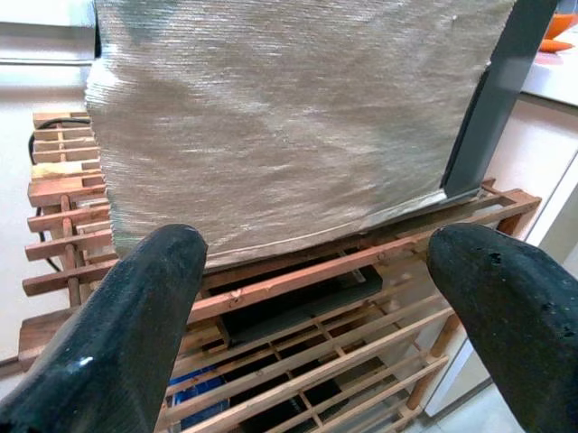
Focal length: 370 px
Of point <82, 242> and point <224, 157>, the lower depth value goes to point <224, 157>.
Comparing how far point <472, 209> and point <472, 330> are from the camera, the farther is point <472, 209>.
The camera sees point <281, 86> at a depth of 22.4cm.
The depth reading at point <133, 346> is 6.0cm.
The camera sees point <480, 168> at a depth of 42.9cm.
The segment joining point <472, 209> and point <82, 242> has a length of 45.4cm.
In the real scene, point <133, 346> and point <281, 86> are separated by 19.4cm, point to point.
